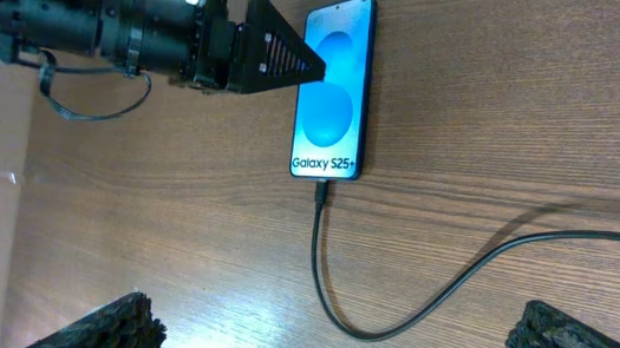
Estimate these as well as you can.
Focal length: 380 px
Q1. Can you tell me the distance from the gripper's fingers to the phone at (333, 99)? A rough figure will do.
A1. 26 centimetres

